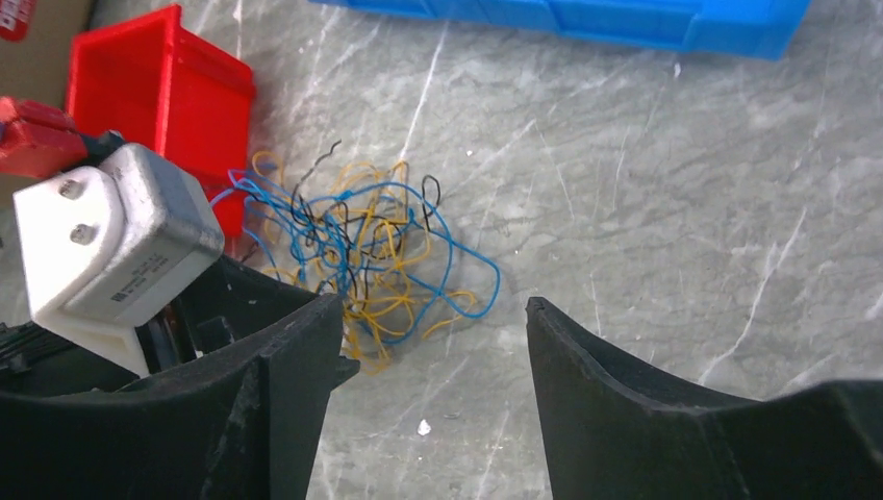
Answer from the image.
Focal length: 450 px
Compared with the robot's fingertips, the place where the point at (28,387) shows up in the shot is lower.
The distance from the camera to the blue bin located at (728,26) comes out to 20.1 centimetres.
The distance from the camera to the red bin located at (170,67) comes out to 30.7 centimetres.
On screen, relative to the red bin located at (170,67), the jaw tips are lower.
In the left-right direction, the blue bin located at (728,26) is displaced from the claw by 13.1 centimetres right.
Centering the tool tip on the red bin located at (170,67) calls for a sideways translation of 18.7 centimetres left.
